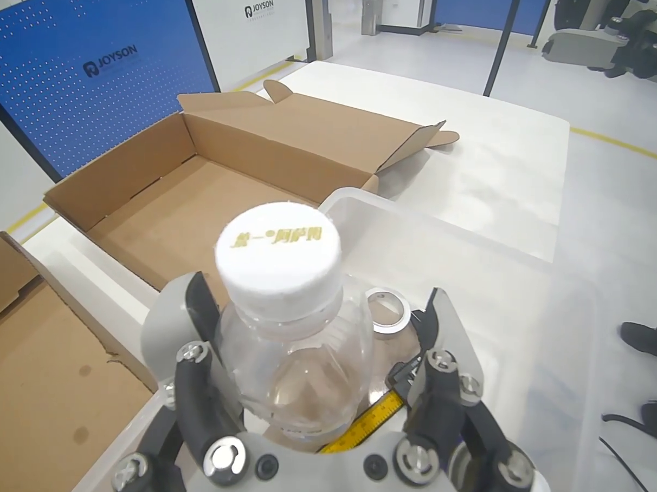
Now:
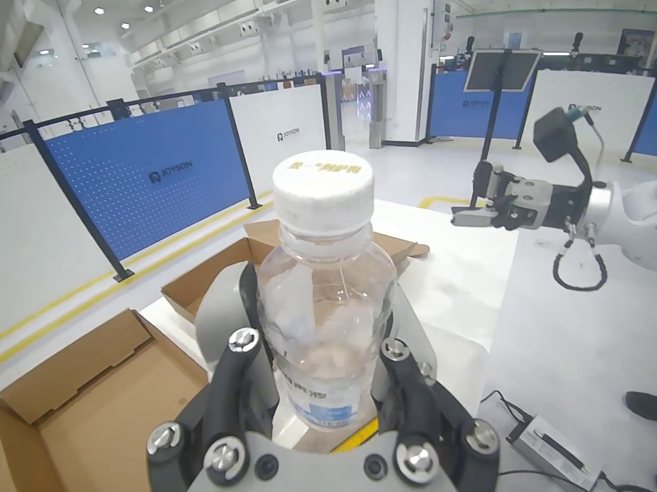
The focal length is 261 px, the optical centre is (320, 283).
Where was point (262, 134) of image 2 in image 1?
[224, 7]
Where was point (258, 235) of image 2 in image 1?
[201, 111]
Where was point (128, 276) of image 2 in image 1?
hidden
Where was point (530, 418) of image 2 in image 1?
hidden
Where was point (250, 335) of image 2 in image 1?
moved
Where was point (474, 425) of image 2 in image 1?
on the gripper
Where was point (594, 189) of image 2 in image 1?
out of view
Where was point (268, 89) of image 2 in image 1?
out of view
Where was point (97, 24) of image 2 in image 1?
out of view
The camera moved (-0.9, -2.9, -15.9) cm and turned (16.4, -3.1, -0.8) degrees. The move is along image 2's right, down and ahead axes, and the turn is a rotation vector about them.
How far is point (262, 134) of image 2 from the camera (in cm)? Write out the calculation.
Match in image 1: (224, 7)
Lens distortion: too large to triangulate
Estimated depth ≈ 267.6 cm
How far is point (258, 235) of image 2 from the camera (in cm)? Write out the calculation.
Match in image 1: (201, 111)
Lens distortion: too large to triangulate
Estimated depth ≈ 60.1 cm
